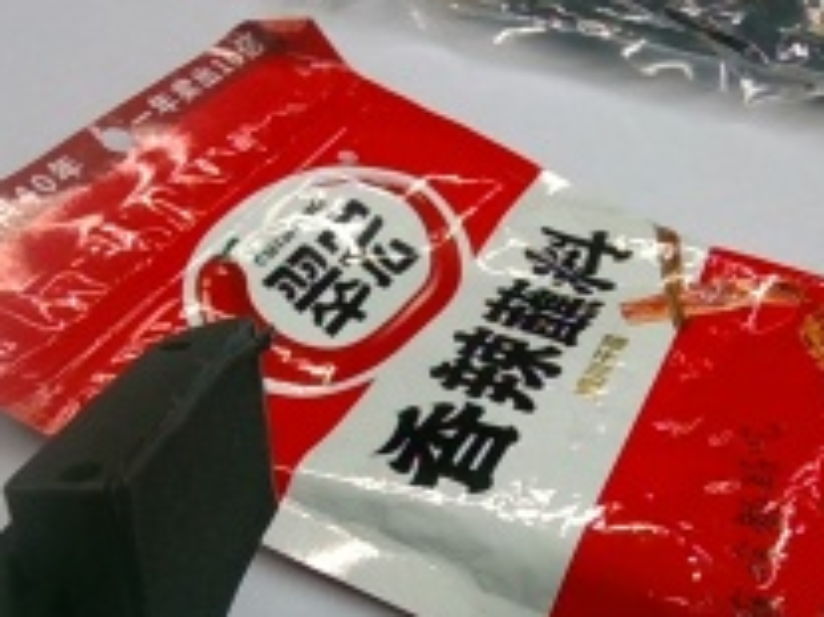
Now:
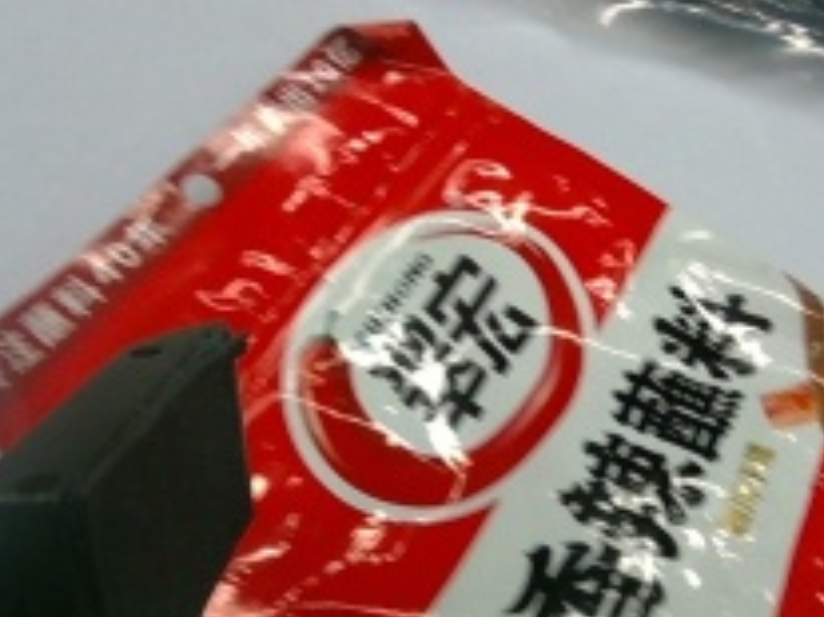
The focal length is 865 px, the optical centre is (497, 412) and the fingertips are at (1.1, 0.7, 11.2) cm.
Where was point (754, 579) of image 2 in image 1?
[601, 423]
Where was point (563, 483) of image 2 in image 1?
[434, 362]
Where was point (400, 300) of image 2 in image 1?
[294, 232]
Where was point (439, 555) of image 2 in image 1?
[318, 420]
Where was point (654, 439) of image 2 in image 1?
[519, 331]
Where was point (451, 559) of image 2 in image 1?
[329, 422]
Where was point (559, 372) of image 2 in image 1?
[436, 285]
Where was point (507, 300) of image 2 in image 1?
[391, 234]
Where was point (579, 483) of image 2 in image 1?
[447, 361]
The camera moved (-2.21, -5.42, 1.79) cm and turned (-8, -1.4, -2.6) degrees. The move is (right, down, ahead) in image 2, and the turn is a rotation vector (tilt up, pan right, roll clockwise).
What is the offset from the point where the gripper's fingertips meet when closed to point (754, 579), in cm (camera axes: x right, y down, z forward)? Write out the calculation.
Same point in image 1: (601, 423)
Lens distortion: small
Without the rotation = (601, 423) rotated by (8, 1.4, 2.6) degrees = (626, 307)
Disparity in y = 307 − 579 = -272 px
Pixels from centre = 307 − 412 = -105 px
Depth = (focal length × move down − pixels from centre × move ahead) ÷ disparity = (865 × (-5.42) − (-105) × 1.79) ÷ (-272) = (-4688.3 − (-187.95)) ÷ (-272) = -4500.35 ÷ (-272) = 16.5 cm
Right of the camera = (x − centre x) × depth ÷ focal length = (754 − 497) × 16.5 ÷ 865 = 4.9 cm
Down from the camera = (y − centre y) × depth ÷ focal length = (579 − 412) × 16.5 ÷ 865 = 3.2 cm
Offset = (right, down, depth) − fingertips = (4.9, 3.2, 16.5) − (1.1, 0.7, 11.2) = (3.8, 2.5, 5.3) cm
If I closed now, would that point be between the fingertips? no
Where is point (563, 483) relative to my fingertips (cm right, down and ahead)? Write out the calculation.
Same point in image 1: (434, 362)
Lens distortion: small
Without the rotation = (434, 362) rotated by (8, 1.4, 2.6) degrees = (459, 237)
Disparity in y = 237 − 483 = -246 px
Pixels from centre = 237 − 412 = -175 px
Depth = (focal length × move down − pixels from centre × move ahead) ÷ disparity = (865 × (-5.42) − (-175) × 1.79) ÷ (-246) = (-4688.3 − (-313.25)) ÷ (-246) = -4375.05 ÷ (-246) = 17.8 cm
Right of the camera = (x − centre x) × depth ÷ focal length = (563 − 497) × 17.8 ÷ 865 = 1.4 cm
Down from the camera = (y − centre y) × depth ÷ focal length = (483 − 412) × 17.8 ÷ 865 = 1.5 cm
Offset = (right, down, depth) − fingertips = (1.4, 1.5, 17.8) − (1.1, 0.7, 11.2) = (0.3, 0.8, 6.6) cm
If I closed now, would that point be between the fingertips? no
